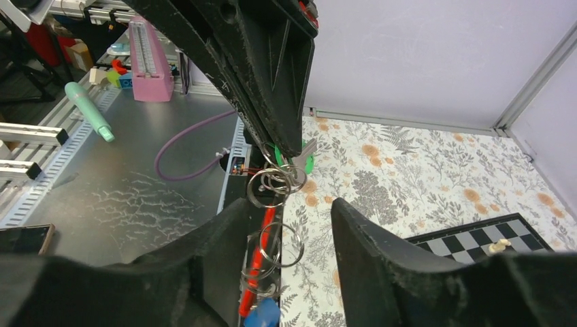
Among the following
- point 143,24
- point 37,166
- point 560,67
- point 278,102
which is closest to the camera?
point 278,102

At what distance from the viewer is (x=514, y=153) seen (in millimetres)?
844

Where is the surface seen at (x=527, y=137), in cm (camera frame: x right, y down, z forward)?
(72.1, -8.8, 88.7)

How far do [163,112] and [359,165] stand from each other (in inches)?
20.81

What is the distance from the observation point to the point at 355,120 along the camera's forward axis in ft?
2.848

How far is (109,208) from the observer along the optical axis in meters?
0.563

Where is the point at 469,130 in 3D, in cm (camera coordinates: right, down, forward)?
(55.2, -11.3, 90.7)

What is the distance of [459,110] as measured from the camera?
942mm

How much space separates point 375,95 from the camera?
90.9 cm

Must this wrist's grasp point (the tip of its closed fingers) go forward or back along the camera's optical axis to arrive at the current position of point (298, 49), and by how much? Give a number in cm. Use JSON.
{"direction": "forward", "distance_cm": 3.7}

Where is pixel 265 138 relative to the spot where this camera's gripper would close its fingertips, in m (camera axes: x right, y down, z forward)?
(-0.014, -0.034, 0.016)

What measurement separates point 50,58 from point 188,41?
2.607 meters

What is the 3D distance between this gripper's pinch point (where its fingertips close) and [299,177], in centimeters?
2.9

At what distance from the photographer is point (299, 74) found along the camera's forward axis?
0.184m

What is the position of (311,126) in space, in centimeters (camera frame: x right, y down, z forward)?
(5.5, -11.1, 81.3)

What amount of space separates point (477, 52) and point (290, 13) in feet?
2.779

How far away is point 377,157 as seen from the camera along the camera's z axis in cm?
76.1

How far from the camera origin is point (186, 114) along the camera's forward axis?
78.2cm

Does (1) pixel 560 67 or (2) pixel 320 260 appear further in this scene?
(1) pixel 560 67

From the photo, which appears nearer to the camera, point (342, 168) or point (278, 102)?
point (278, 102)

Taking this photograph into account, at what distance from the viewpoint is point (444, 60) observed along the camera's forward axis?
32.34 inches

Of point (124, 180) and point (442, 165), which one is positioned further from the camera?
point (442, 165)

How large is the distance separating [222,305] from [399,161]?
73.5cm

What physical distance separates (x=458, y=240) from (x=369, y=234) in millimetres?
600

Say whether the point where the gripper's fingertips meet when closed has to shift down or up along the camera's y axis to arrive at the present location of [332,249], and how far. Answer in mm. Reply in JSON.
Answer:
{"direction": "down", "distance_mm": 141}

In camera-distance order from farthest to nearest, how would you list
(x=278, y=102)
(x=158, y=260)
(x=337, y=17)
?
(x=337, y=17) → (x=278, y=102) → (x=158, y=260)

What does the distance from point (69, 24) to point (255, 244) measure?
4.176ft
